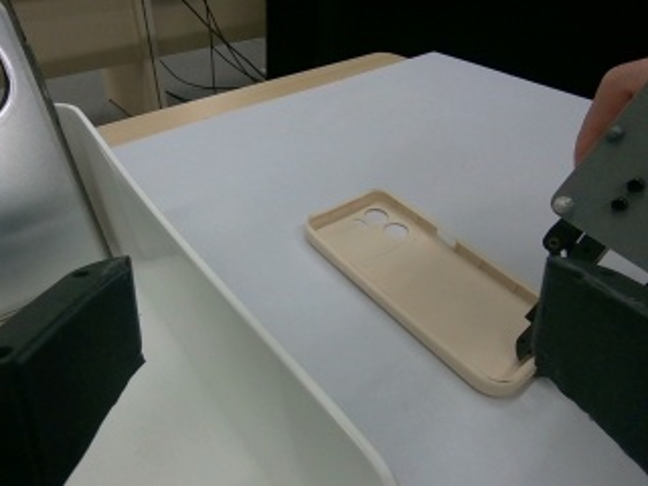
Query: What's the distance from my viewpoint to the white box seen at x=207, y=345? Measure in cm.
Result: approx. 18.8 cm
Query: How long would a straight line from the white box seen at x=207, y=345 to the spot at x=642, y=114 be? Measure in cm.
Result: approx. 19.1 cm
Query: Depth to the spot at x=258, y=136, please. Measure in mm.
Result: approx. 436 mm
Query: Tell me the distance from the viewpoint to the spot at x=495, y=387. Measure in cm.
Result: approx. 22.9 cm
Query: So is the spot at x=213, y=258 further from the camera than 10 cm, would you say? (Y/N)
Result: Y
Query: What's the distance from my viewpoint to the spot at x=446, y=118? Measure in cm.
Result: approx. 49.2 cm
